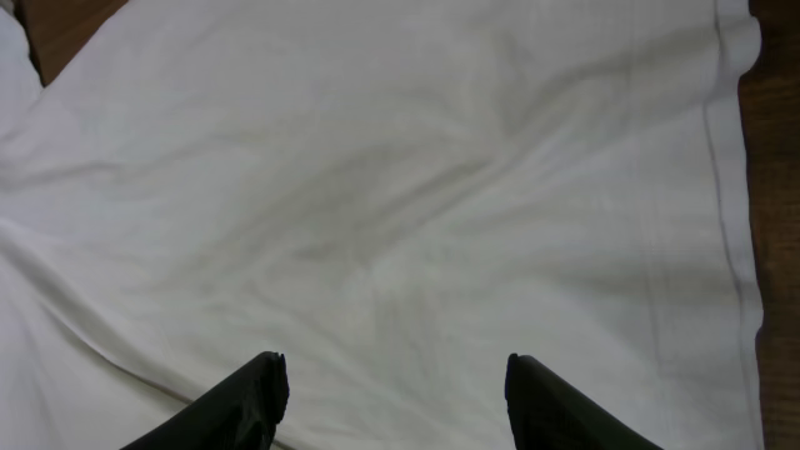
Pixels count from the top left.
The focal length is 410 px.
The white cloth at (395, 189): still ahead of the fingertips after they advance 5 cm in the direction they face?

yep

